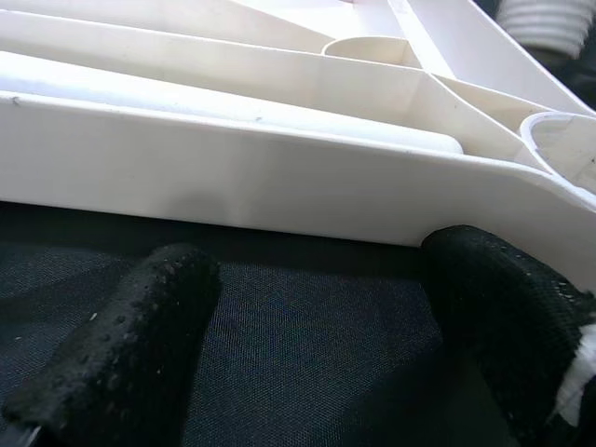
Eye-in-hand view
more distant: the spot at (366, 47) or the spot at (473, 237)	The spot at (366, 47)
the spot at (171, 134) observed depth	8.1 cm
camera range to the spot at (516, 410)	6.6 cm
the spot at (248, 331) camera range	9.4 cm
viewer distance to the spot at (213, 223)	10.6 cm
